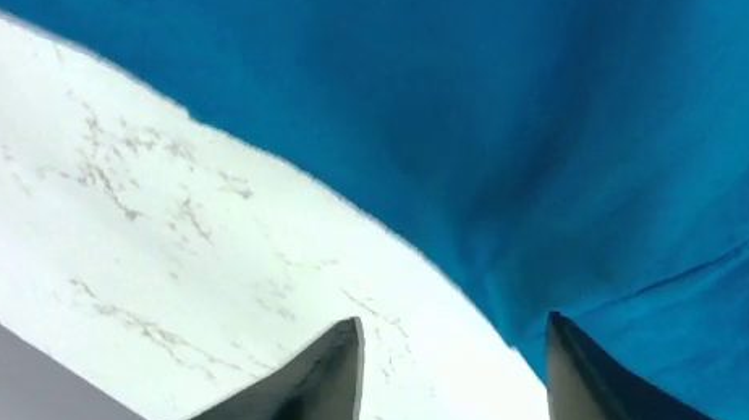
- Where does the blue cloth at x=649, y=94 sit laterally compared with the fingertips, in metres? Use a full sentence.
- In the left-right direction, the blue cloth at x=649, y=94 is displaced from the claw by 0.038 metres to the right.
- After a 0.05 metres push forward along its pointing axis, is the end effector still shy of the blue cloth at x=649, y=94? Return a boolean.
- False
